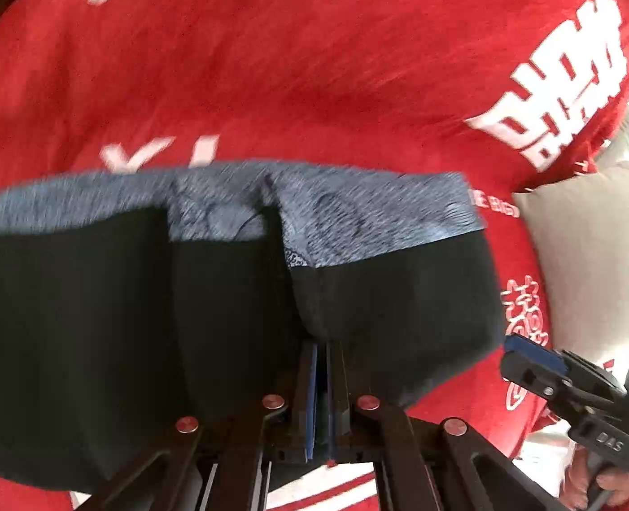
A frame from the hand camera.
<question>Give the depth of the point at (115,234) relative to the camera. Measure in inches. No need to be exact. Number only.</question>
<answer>5</answer>
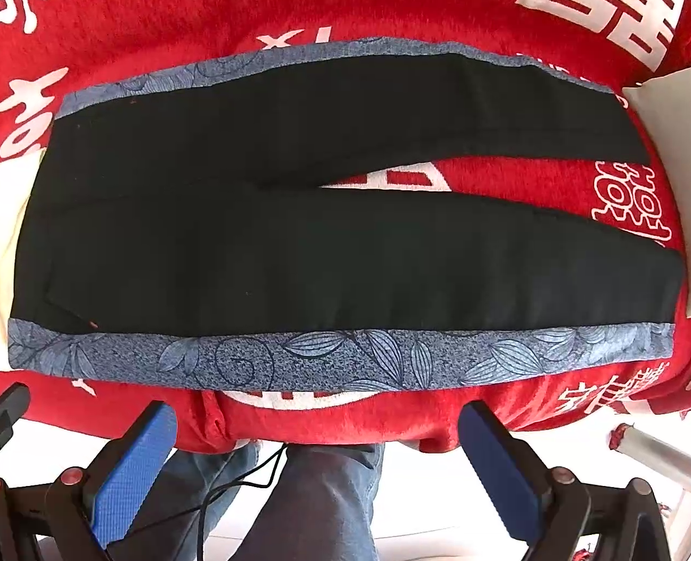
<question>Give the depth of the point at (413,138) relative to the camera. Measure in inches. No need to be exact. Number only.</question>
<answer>11</answer>
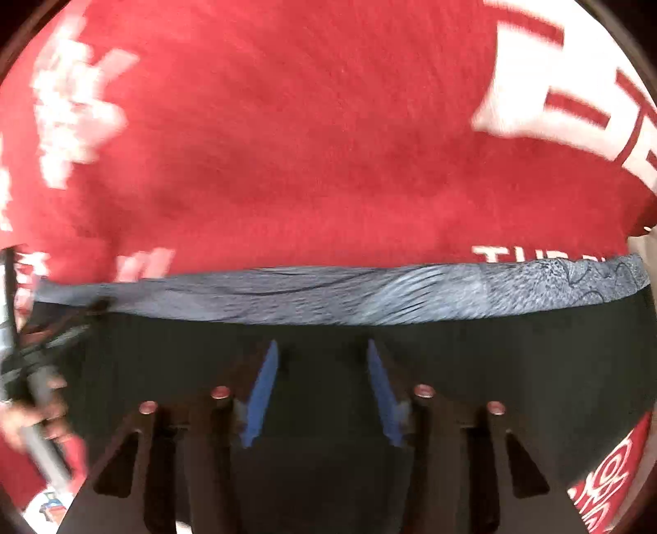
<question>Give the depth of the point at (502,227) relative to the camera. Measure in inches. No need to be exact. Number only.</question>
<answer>5</answer>
